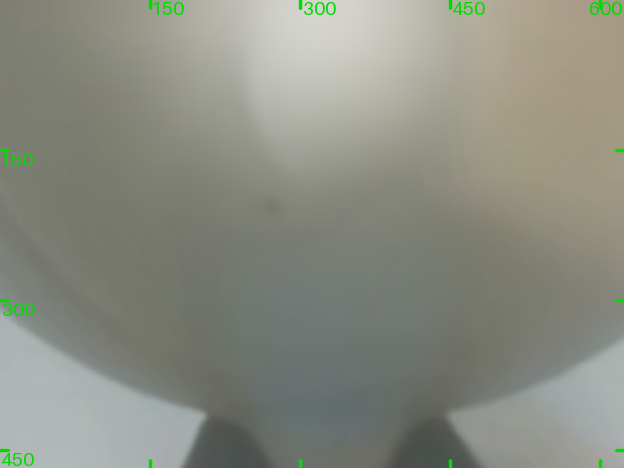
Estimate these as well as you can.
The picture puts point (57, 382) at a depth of 342 mm.
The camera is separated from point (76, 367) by 336 mm.
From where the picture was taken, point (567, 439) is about 300 mm away.
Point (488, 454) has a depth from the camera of 308 mm.
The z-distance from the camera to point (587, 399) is 295 mm.
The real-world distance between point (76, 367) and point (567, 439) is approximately 125 mm.
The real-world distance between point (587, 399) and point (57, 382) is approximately 137 mm.
